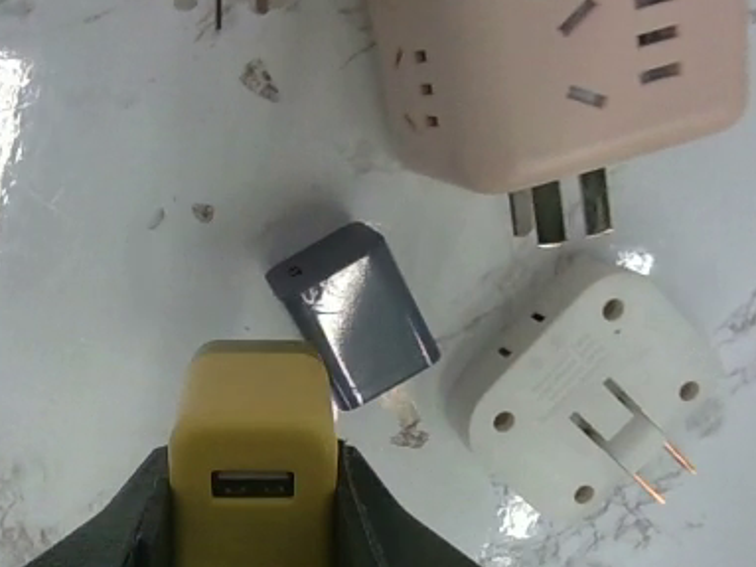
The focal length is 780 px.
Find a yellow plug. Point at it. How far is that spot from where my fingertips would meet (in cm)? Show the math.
Where the fingertips would meet: at (257, 469), depth ~ 14.9 cm
Yellow plug: at (251, 453), depth ~ 11.8 cm
Forward = object depth - fingertip depth = 11.8 - 14.9 = -3.1 cm
Right of the fingertips ~ -0.1 cm
Down from the fingertips ~ -0.6 cm
Straight-line distance = sqrt(forward**2 + right**2 + down**2) = sqrt((-3.1)**2 + (-0.1)**2 + (-0.6)**2) = 3.2 cm
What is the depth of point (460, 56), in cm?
13.6
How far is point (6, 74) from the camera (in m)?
0.175
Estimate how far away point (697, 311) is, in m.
0.221
